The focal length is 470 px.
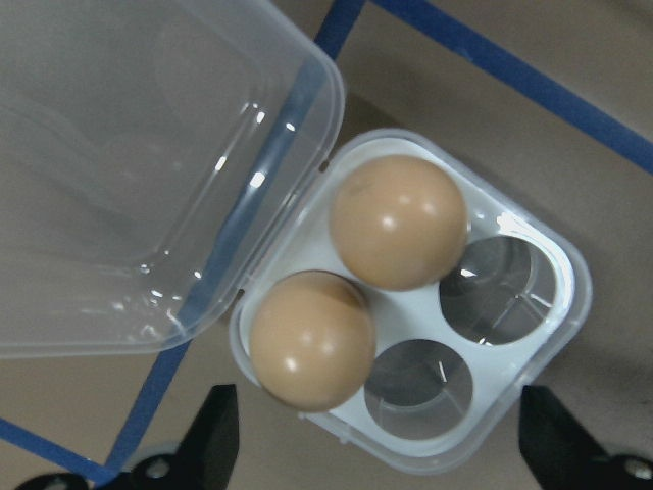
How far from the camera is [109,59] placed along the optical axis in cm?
17.5

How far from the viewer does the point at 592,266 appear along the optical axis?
0.196 metres

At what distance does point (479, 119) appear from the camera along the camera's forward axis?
0.597ft

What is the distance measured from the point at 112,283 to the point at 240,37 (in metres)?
0.110

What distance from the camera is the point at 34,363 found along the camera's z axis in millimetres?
204

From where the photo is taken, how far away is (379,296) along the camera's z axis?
0.167m

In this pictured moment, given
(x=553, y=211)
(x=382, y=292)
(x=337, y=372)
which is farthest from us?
(x=553, y=211)

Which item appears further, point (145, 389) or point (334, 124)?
point (145, 389)

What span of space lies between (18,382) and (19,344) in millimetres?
19

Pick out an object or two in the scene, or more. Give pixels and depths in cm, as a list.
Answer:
- tray (556, 307): 16.7 cm

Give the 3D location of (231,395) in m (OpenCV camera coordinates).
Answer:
(-0.029, 0.043, 0.136)

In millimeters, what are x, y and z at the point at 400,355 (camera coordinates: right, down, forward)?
(30, 47, 201)

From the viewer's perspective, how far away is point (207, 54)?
174 millimetres

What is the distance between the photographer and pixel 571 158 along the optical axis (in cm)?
18.5

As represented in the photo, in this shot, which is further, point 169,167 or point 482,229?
point 169,167

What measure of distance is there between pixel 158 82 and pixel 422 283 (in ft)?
0.402

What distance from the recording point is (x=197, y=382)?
20.7 cm

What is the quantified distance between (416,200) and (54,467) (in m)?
0.208
